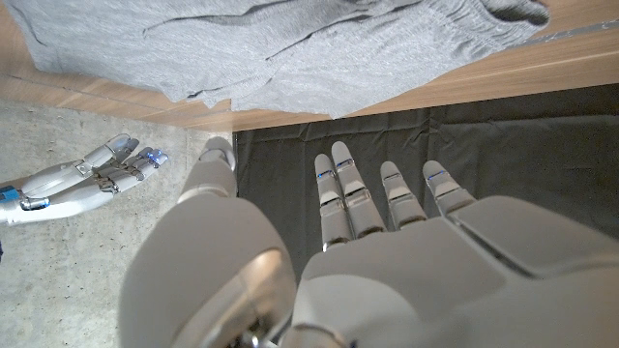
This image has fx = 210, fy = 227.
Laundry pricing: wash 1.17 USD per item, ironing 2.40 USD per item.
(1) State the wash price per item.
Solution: 1.17 USD
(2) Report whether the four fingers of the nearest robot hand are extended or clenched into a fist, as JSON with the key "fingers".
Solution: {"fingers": "extended"}
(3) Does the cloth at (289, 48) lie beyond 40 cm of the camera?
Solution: No.
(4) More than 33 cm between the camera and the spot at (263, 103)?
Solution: Yes.
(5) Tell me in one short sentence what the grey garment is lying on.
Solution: The grey garment is lying on a wooden surface.
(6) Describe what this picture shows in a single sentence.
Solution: A robot hand is seen up close near a wood-grain table with a grey garment on it, with another robot hand at the left and dark fabric and a concrete-like floor below.
